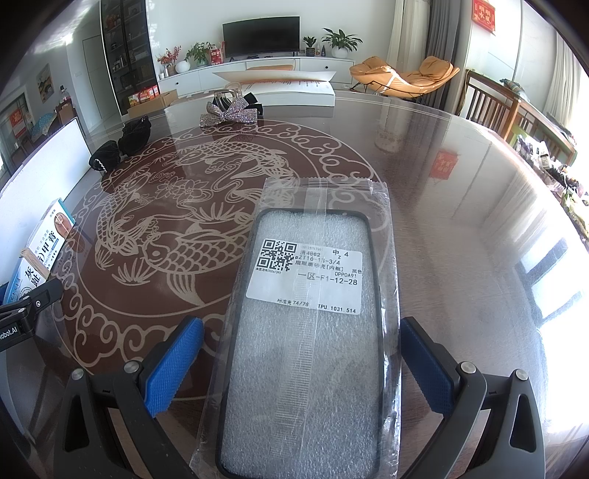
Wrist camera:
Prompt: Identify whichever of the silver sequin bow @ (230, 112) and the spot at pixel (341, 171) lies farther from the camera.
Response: the silver sequin bow @ (230, 112)

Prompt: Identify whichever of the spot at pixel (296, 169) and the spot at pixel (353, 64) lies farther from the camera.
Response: the spot at pixel (353, 64)

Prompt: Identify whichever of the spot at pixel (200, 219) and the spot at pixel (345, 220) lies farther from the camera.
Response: the spot at pixel (200, 219)

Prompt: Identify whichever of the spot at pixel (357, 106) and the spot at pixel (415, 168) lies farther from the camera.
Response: the spot at pixel (357, 106)

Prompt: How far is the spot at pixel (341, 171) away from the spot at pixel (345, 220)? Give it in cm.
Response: 8.0 centimetres

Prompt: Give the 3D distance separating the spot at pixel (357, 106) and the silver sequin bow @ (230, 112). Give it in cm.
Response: 21.5 centimetres

